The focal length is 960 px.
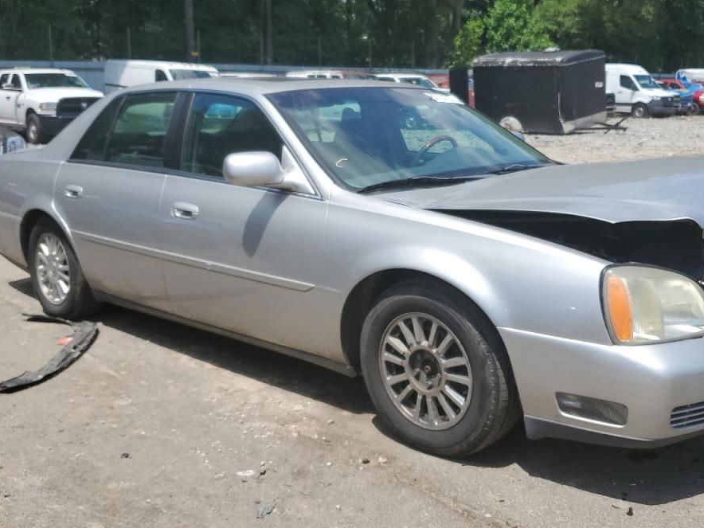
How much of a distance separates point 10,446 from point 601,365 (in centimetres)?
265

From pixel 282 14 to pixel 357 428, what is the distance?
44335mm

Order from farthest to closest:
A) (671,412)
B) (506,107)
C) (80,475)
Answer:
(506,107) > (80,475) > (671,412)

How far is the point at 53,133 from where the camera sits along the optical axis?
21727 millimetres

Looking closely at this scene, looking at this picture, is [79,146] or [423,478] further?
[79,146]

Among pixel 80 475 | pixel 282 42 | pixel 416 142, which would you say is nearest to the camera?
pixel 80 475

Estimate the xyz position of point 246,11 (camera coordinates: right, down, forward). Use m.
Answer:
(-5.10, -12.26, 46.91)

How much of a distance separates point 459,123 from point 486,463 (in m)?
2.05

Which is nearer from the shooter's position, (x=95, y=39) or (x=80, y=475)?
(x=80, y=475)

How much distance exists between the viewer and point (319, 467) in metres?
4.04

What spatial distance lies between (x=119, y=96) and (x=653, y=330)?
3740mm

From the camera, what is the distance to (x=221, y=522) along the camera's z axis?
361 centimetres

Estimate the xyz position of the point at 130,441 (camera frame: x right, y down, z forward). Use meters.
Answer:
(-1.00, 0.81, 4.41)

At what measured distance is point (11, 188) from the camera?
259 inches

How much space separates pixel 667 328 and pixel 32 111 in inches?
830

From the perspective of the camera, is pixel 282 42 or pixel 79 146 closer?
pixel 79 146

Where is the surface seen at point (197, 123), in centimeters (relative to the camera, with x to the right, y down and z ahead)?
(-84, -76, 524)

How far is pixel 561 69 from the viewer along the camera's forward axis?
26.1 metres

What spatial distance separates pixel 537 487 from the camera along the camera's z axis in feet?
12.4

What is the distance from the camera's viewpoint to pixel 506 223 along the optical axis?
3.89 metres

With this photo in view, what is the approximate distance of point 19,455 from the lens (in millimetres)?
4273

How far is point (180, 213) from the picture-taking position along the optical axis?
5.11m

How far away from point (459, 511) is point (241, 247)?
1.82m
